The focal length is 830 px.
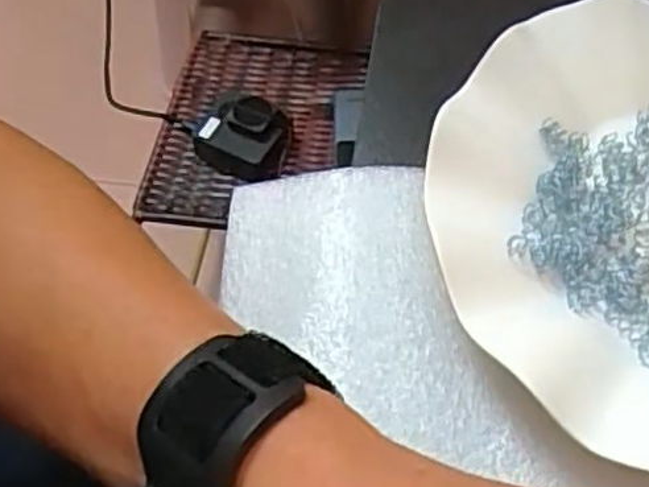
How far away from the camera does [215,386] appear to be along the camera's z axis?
20.7cm

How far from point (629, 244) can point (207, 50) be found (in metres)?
0.715

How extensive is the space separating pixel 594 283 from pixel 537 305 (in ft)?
0.077

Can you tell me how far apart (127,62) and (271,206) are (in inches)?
38.19

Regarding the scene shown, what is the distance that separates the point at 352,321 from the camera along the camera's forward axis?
27.2 centimetres

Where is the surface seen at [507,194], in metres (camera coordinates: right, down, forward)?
(0.061, -0.017, 0.274)

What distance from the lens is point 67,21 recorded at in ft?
5.750

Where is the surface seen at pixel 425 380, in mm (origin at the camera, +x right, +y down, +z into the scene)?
(31, 41, 260)

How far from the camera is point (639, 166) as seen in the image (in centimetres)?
28.5

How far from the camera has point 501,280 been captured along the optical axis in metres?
0.255

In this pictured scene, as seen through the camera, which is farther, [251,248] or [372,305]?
[251,248]

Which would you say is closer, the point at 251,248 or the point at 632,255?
the point at 632,255

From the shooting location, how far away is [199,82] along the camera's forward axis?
921 mm

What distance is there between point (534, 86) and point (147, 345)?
166 millimetres

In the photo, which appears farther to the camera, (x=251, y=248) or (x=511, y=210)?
(x=251, y=248)

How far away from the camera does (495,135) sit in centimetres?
28.4

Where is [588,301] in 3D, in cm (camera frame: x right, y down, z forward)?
(8.4, 1.8, 26.0)

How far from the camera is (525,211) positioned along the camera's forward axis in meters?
0.273

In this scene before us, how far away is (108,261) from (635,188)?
176mm

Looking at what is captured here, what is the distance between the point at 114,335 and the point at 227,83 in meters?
0.709

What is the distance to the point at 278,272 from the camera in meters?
0.293
